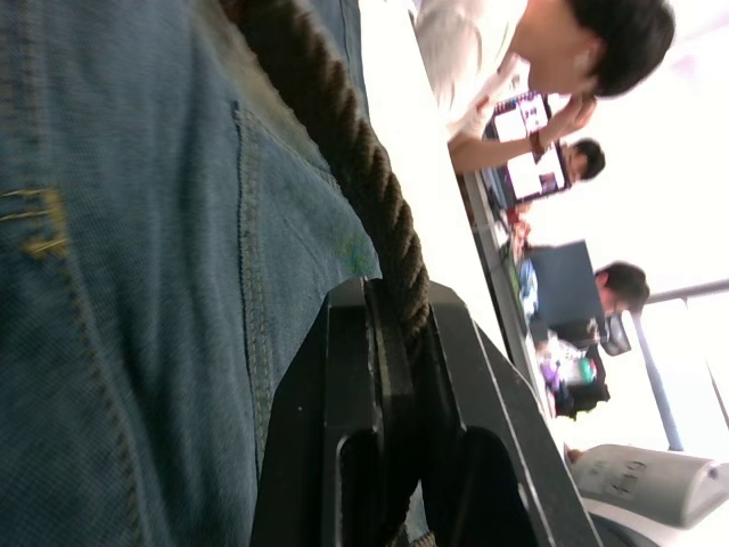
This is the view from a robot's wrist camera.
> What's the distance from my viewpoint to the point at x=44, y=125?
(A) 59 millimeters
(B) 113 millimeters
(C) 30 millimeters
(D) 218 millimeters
(B)
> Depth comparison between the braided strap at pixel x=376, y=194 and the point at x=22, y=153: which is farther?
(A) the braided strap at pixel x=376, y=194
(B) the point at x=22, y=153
(B)
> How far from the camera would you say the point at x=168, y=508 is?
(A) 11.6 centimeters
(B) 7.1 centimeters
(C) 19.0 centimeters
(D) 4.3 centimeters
(A)
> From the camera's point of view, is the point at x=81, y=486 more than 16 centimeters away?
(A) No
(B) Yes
(A)
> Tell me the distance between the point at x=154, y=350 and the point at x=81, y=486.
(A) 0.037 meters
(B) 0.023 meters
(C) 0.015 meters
(A)
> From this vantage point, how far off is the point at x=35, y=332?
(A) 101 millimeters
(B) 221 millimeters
(A)
